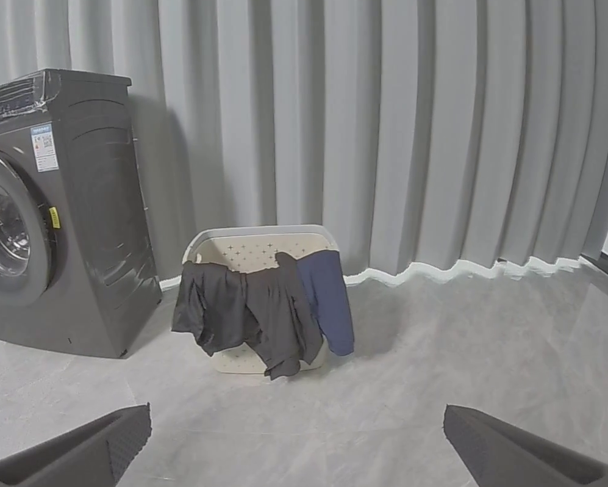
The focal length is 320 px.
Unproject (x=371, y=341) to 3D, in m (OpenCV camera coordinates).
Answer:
(0.221, 0.316, 0.993)

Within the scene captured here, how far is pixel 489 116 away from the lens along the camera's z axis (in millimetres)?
1154

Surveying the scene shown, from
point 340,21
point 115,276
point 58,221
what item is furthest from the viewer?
point 340,21

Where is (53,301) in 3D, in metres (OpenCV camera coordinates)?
(-0.746, 0.172, 0.780)

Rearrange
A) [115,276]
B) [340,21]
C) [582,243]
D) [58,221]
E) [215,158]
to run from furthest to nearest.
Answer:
1. [582,243]
2. [215,158]
3. [340,21]
4. [115,276]
5. [58,221]

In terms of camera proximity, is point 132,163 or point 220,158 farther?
point 220,158

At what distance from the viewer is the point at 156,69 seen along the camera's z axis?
41.26 inches

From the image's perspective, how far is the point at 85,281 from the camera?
2.467 feet

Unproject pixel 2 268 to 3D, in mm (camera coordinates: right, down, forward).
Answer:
(-942, 73, 746)

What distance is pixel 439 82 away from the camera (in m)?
1.121

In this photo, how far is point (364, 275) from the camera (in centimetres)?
138.9

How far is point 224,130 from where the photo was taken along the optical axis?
1184 millimetres

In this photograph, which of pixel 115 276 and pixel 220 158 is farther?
pixel 220 158

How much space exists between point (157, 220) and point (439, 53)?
130.9cm

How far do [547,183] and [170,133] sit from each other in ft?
5.406

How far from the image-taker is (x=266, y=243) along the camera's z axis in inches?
37.97

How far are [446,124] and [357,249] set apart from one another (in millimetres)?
626

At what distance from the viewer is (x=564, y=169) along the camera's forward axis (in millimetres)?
1213

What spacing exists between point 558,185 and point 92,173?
1.842 meters

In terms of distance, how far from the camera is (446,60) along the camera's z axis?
107.3 centimetres

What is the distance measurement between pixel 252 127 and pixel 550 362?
1288 millimetres

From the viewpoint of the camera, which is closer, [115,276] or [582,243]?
[115,276]

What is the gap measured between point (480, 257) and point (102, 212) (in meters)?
1.514
